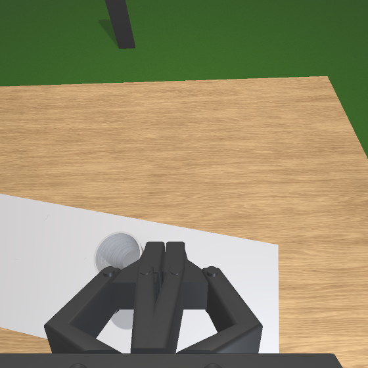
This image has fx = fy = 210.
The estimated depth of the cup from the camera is 0.372 meters.
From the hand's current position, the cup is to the left.
